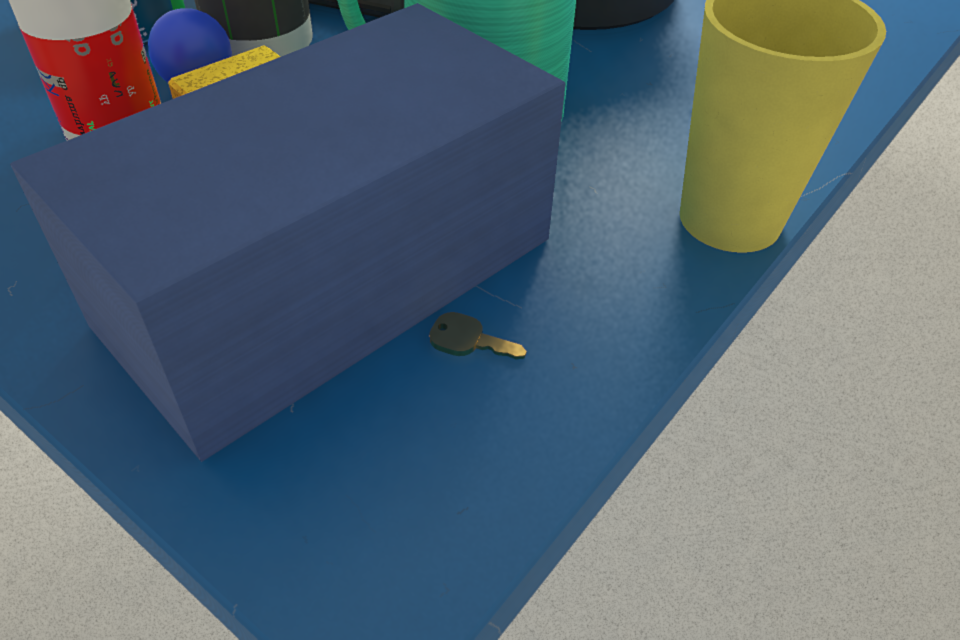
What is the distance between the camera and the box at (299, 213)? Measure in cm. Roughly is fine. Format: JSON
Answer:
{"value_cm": 25}
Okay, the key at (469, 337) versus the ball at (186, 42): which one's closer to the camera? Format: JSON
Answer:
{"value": "key"}
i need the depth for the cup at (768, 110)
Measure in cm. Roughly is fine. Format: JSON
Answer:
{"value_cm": 31}
